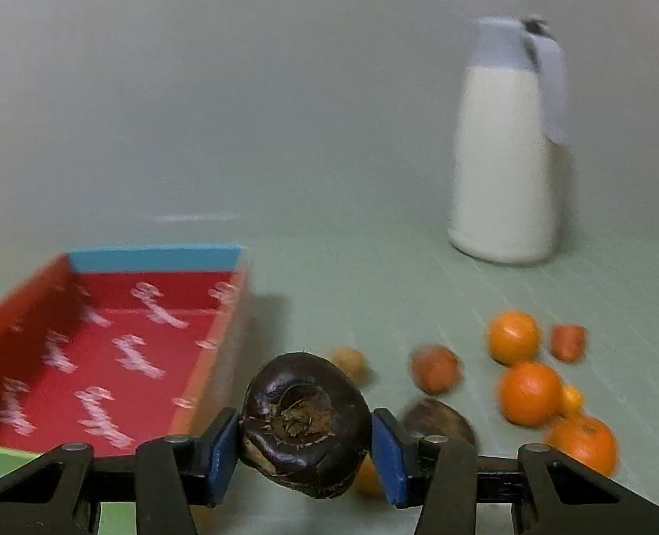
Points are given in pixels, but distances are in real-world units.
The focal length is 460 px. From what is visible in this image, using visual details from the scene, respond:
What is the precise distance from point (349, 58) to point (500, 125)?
8.18 inches

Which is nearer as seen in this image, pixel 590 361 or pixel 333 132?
pixel 590 361

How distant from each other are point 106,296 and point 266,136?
29.0cm

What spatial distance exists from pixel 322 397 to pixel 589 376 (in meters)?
0.25

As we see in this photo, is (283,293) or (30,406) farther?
(283,293)

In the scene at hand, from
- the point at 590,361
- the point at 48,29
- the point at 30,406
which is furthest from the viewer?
the point at 48,29

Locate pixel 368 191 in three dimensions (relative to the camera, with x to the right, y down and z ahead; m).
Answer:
(0.051, -0.097, 0.583)

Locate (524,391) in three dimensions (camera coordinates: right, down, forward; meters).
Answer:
(0.110, 0.067, 0.235)

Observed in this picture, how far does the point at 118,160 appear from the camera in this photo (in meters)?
0.56

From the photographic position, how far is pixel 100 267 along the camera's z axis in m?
0.36

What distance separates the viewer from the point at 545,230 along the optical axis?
18.36 inches

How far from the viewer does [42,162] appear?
0.55m

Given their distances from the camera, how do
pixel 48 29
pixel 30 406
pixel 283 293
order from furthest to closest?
pixel 48 29, pixel 283 293, pixel 30 406

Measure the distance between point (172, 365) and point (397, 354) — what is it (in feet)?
0.52

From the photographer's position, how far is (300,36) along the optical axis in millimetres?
513

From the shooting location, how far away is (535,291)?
1.368ft

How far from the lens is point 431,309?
384mm

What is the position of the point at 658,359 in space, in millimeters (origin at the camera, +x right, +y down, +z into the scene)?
(272, 68, 302)

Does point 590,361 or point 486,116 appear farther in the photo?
point 486,116

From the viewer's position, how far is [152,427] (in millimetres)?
240

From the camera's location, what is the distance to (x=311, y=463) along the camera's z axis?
12.3 cm

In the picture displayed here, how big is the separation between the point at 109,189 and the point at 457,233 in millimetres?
453

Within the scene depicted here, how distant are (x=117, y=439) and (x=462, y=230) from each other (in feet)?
1.33
